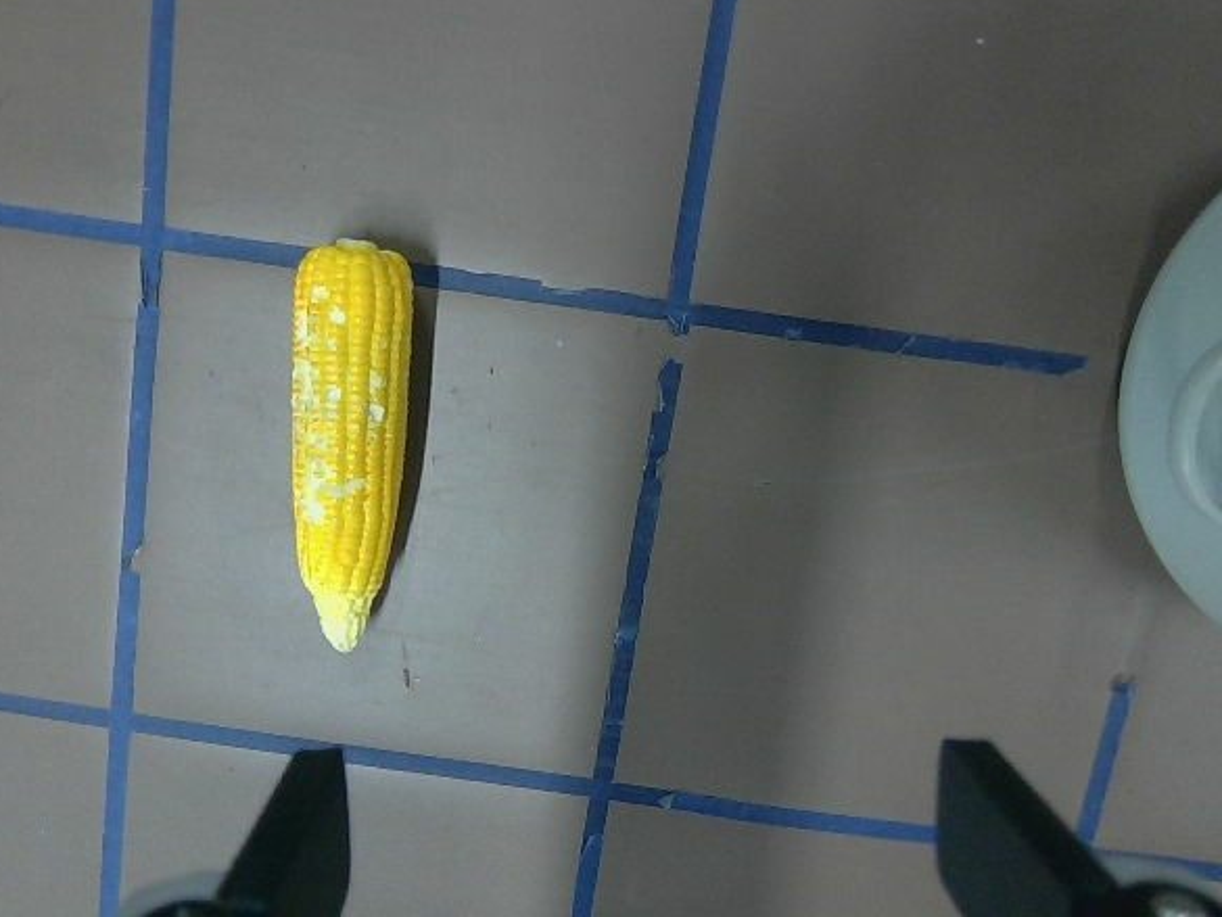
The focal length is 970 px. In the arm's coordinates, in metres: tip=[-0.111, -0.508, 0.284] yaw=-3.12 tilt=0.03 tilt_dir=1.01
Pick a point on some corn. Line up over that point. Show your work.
Corn: at (351, 289)
Where the gripper would land: (601, 457)
Gap right in the image ≈ -0.100 m
Gap up in the image ≈ 0.078 m
Image right, in the arm's axes = (cos(yaw), sin(yaw)) = (cos(-3.12), sin(-3.12)) = (-1.000, -0.022)
Image up, in the arm's axes = (-sin(yaw), cos(yaw)) = (0.022, -1.000)
Move = gap right × image right + gap up × image up = -0.100 × (-1.000, -0.022) + 0.078 × (0.022, -1.000) = (0.102, -0.076) m
Goal = tip + move = (-0.111, -0.508) + (0.102, -0.076) = (-0.009, -0.584) m
Length of the move = √(0.102² + (-0.076)²) = 0.127 m
Lined up before moving (within 0.02 m)? 0.127 ≥ 0.02, so no
